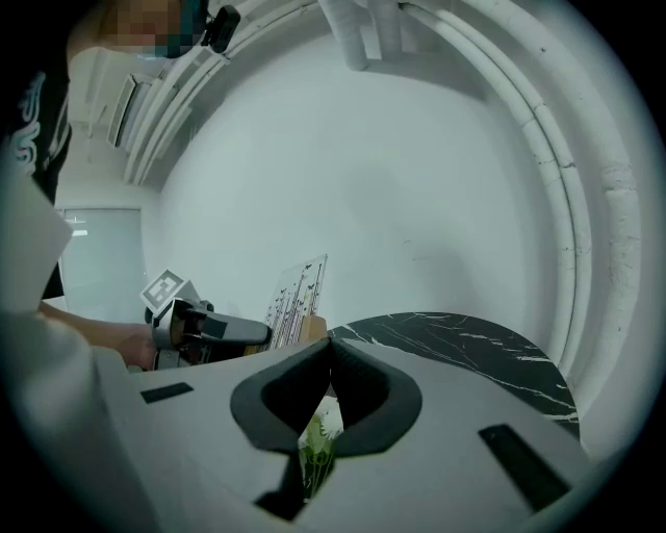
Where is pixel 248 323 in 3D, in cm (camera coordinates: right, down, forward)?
(-9.7, 6.7, 16.1)

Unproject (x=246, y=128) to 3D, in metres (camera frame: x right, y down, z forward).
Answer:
(-0.577, -0.902, 0.766)

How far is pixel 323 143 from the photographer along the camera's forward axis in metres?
0.631

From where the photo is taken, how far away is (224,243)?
92.8cm

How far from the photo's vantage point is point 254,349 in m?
0.161

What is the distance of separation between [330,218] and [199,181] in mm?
1273

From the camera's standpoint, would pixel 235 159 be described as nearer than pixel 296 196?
No

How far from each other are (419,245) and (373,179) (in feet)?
1.062

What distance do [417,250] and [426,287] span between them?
154 mm

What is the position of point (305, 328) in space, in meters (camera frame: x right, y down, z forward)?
(-0.026, 0.060, 0.141)

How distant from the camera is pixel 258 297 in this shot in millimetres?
872

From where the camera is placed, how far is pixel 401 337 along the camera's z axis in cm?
45.2

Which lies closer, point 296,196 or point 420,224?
point 420,224

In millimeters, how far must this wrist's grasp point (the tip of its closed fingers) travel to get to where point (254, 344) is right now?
103

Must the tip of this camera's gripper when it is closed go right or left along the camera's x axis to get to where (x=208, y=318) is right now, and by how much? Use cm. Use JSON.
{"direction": "left", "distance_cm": 13.4}

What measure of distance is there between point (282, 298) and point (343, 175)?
24.18 inches

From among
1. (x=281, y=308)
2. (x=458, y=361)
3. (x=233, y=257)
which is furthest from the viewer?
(x=233, y=257)

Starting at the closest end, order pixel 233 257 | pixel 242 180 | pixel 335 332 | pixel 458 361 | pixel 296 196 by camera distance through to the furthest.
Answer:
pixel 458 361
pixel 335 332
pixel 296 196
pixel 242 180
pixel 233 257

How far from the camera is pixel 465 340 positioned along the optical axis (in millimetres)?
318

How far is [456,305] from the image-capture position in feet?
1.737

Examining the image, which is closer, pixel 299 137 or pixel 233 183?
pixel 299 137

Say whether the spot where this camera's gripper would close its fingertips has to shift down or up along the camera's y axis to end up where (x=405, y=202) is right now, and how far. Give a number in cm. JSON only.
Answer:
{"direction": "up", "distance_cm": 29.5}

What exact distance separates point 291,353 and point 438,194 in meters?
0.681

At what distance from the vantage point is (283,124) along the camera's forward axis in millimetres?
680

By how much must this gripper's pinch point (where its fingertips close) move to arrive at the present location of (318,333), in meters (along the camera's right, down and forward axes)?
(-0.006, 0.010, 0.030)

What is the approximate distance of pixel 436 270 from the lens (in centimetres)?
54.8

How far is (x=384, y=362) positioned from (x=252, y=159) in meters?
1.101
